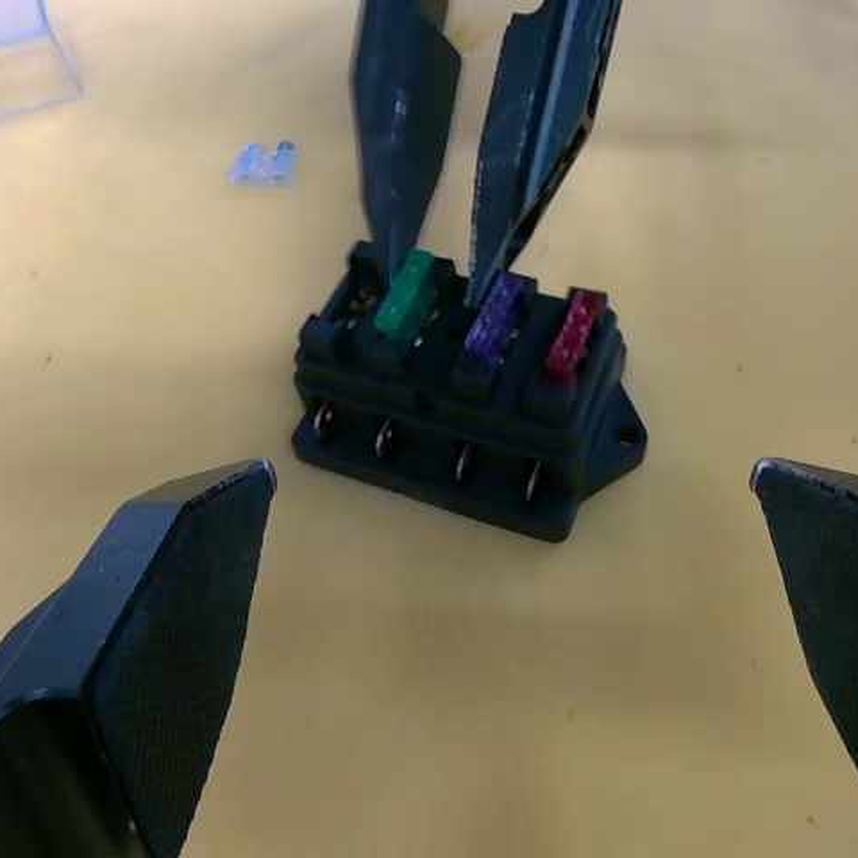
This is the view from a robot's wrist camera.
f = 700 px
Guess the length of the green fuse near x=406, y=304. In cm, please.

Somewhere around 1.9 centimetres.

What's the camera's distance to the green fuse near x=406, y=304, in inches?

The depth is 5.5 inches.

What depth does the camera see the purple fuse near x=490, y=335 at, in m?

The camera is 0.136 metres from the purple fuse near x=490, y=335.

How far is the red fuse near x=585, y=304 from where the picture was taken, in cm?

Estimated at 13.6 centimetres.

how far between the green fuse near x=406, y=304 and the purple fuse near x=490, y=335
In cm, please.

That's roughly 1.8 centimetres.

